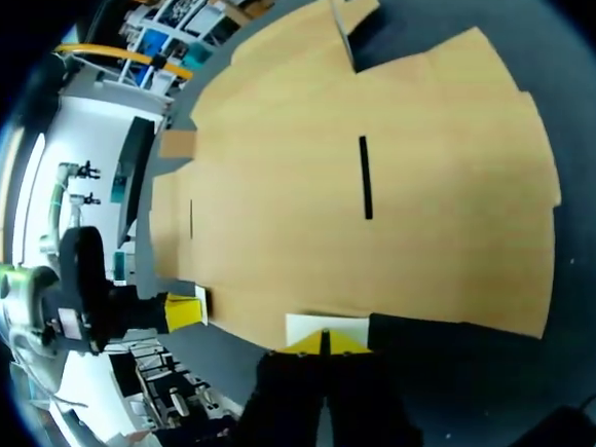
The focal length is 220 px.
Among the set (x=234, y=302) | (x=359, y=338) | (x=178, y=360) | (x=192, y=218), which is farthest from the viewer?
(x=178, y=360)

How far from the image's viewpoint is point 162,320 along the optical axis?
145mm

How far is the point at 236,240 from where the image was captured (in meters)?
0.17

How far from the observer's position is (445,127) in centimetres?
8.1

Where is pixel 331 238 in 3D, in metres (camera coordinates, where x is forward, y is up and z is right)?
(0.114, -0.008, 0.018)

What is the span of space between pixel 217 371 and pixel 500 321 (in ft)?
0.81

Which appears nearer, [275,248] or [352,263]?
[352,263]

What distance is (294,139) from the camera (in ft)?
0.47

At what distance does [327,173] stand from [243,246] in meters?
0.09

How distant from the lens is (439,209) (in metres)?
0.08

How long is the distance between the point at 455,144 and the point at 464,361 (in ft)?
0.34

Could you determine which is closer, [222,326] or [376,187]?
[376,187]

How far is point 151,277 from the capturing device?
0.36 metres

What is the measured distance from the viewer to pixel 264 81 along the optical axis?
188 millimetres

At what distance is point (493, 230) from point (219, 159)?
0.23 meters

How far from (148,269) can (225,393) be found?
33.7 centimetres

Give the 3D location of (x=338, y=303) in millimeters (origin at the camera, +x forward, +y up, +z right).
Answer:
(106, -42, 21)

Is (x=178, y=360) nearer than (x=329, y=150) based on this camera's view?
No

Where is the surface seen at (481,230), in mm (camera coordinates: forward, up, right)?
(68, -1, 78)

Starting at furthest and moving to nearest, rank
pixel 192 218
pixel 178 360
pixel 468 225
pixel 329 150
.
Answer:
pixel 178 360 > pixel 192 218 > pixel 329 150 > pixel 468 225

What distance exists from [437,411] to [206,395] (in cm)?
277.8

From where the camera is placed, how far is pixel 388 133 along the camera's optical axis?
0.333ft

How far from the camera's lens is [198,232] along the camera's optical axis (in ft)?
0.71
